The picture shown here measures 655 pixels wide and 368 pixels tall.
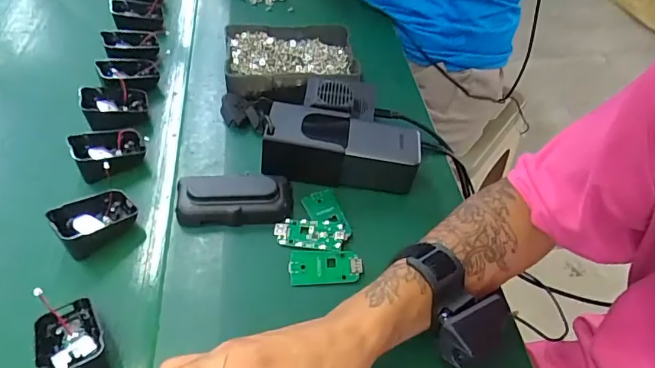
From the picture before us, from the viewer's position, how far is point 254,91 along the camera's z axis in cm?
54.0

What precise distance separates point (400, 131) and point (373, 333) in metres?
0.24

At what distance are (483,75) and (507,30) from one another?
7.8 centimetres

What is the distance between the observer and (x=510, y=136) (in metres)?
1.00

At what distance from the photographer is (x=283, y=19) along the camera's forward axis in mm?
735

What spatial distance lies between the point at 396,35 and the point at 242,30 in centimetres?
27.4

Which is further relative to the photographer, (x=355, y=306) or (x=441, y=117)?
(x=441, y=117)

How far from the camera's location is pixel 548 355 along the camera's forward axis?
48.7cm

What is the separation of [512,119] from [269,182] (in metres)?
0.69

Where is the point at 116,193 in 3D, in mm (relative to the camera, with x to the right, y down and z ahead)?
(-202, 9, 441)

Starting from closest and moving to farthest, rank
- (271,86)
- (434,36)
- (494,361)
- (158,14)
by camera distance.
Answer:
(494,361) < (271,86) < (158,14) < (434,36)

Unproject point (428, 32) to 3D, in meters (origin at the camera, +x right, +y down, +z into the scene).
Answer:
(0.162, -0.245, 0.740)

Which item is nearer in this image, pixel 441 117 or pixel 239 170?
pixel 239 170

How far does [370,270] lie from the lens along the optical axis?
1.361 ft

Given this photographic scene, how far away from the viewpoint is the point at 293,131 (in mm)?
449

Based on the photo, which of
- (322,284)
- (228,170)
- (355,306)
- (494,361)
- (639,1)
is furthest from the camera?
(639,1)

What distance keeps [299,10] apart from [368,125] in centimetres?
36.1

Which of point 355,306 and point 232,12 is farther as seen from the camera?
point 232,12

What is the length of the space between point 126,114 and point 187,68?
122 mm

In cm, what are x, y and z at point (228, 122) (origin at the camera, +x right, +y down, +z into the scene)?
(-11.4, -7.1, 53.1)

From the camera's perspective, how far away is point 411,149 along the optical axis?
45.8 cm

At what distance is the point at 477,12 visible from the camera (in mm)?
722

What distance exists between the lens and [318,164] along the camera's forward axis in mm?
467
